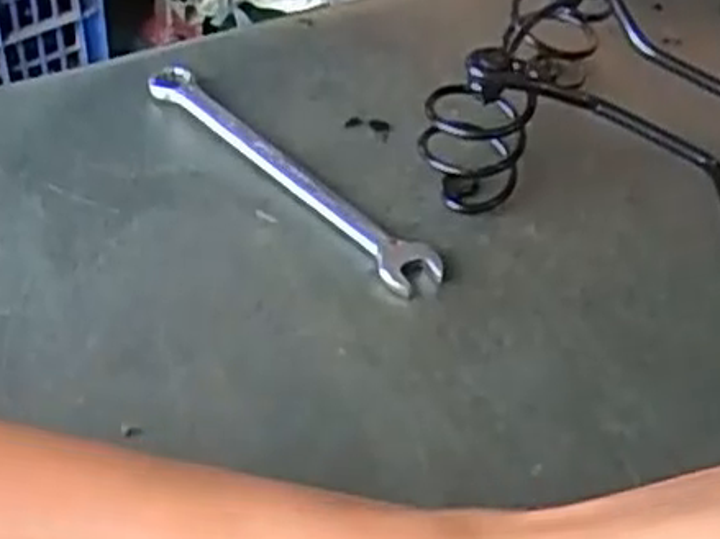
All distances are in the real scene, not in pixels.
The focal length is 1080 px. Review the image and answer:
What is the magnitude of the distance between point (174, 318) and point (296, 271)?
2.12 inches

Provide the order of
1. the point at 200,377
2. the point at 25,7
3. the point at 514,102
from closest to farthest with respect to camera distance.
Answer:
the point at 200,377 → the point at 514,102 → the point at 25,7

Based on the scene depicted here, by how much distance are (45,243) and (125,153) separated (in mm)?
59

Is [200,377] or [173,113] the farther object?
[173,113]

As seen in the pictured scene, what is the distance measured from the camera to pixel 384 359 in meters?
0.407

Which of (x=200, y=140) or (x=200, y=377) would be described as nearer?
(x=200, y=377)

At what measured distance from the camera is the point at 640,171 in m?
0.487

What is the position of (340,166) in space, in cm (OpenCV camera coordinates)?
(-0.9, -4.7, 48.6)

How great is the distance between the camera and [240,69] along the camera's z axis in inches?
19.64

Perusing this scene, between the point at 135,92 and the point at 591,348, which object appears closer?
the point at 591,348

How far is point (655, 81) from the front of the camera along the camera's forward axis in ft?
1.573

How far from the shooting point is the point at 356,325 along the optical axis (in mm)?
419

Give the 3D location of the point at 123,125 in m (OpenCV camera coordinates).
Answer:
(-0.107, -0.065, 0.484)

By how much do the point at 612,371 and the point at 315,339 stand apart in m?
0.115

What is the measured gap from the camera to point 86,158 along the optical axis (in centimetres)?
46.7

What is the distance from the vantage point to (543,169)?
0.487 meters

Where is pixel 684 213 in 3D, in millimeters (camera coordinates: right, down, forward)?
(138, -24, 459)

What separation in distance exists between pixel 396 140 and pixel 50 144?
0.154 meters

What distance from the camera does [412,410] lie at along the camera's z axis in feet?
1.305

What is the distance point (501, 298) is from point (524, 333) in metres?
0.018

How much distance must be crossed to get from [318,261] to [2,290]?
4.91 inches

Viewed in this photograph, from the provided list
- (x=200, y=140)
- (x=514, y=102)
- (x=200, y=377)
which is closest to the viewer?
(x=200, y=377)

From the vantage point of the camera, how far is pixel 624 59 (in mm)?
489
